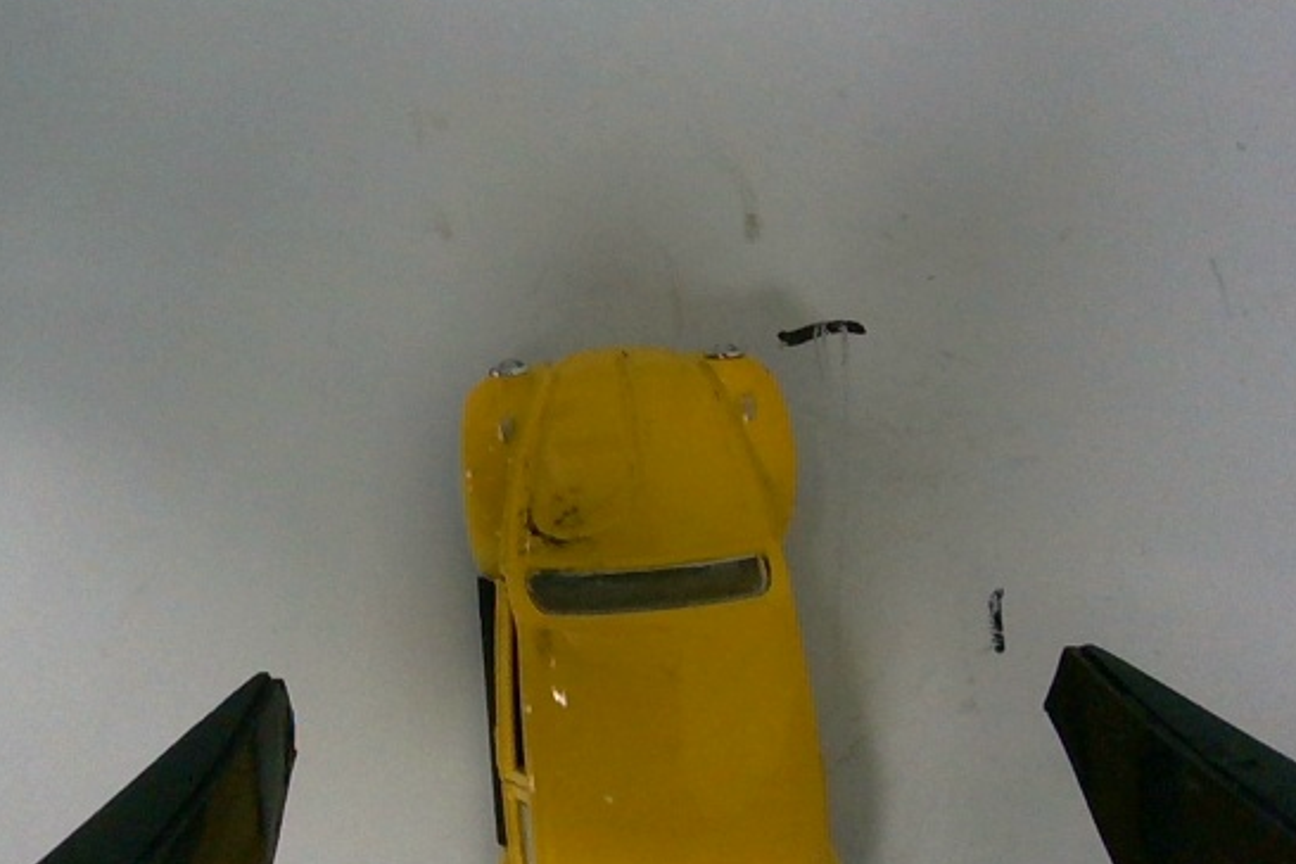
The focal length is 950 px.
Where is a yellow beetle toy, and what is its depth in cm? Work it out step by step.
Position in the image: (649, 672)
Opposite edges: (490, 706), (809, 680)
Apparent size = sqrt((809 - 490)^2 + (706 - 680)^2) = 320 px
Actual size ≈ 4.0 cm
Depth = focal length * actual size / apparent size = 950 * 4.0 / 320 = 11.9 cm
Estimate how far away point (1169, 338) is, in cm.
15.4
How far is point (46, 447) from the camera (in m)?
0.144
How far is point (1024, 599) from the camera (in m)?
0.143
